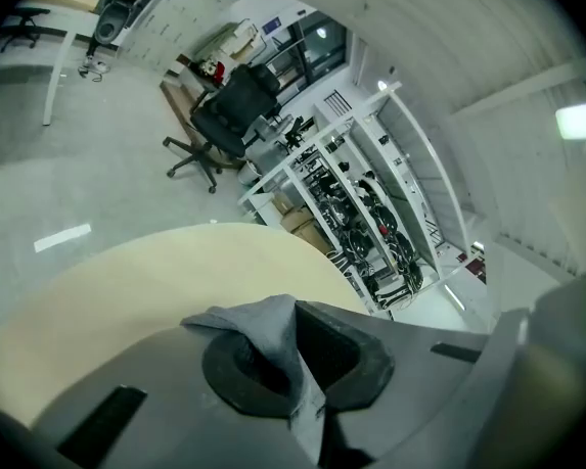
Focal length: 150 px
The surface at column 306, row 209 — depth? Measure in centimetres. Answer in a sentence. The camera is separated from the surface at column 306, row 209 by 159.1 cm.
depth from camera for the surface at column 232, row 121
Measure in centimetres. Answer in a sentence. The z-distance from the camera to the surface at column 232, row 121 is 121.0 cm.
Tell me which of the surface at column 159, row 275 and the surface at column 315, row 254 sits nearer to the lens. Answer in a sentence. When the surface at column 159, row 275 and the surface at column 315, row 254 are compared by distance to the camera, the closer is the surface at column 159, row 275.
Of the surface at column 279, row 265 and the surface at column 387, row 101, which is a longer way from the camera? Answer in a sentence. Of the surface at column 279, row 265 and the surface at column 387, row 101, the more distant from the viewpoint is the surface at column 387, row 101.
